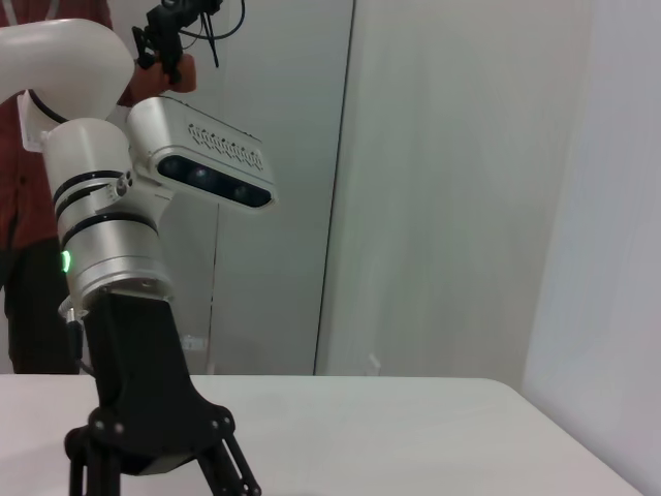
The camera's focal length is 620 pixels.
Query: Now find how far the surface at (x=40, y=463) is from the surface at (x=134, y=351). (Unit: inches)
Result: Roughly 9.7 in.
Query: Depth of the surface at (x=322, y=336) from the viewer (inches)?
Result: That's 70.9 in.
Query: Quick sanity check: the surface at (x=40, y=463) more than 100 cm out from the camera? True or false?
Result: false
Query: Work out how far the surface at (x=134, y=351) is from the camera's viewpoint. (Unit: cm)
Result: It's 32.8 cm away.
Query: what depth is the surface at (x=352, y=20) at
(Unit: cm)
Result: 159.6 cm, roughly.
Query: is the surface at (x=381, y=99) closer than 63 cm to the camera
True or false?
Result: false
